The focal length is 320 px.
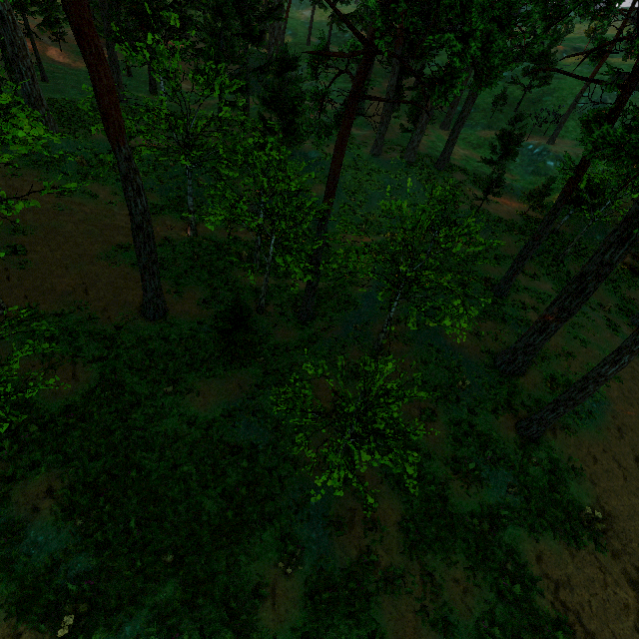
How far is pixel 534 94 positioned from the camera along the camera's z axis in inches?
1828

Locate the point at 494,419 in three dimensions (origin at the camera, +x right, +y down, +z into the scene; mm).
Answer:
(7374, 4223, 13445)

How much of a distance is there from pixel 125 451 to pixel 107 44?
114ft

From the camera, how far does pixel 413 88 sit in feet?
105

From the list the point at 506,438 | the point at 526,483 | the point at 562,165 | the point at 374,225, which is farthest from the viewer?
the point at 374,225

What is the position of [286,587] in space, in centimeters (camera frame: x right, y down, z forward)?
(-91, 729, 869)

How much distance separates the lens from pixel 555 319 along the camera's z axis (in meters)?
12.8

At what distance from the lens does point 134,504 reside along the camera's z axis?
945 centimetres

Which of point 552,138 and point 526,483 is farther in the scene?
point 552,138

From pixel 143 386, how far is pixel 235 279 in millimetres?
8007

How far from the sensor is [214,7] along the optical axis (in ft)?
73.6

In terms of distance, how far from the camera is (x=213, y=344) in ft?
46.8

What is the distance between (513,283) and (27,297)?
25.8m

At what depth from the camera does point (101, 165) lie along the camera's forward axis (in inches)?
864

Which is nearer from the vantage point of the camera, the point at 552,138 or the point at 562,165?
the point at 562,165

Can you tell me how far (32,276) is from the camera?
47.3 feet

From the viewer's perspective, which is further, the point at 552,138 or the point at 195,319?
the point at 552,138

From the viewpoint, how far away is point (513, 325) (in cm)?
1733

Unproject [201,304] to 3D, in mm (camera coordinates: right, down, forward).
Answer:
(-5948, -778, 16062)

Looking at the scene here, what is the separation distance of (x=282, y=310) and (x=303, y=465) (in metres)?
8.69

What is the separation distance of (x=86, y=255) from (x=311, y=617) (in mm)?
18089

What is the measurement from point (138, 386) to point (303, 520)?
7650 millimetres

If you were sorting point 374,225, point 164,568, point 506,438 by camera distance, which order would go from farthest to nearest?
point 374,225 > point 506,438 > point 164,568
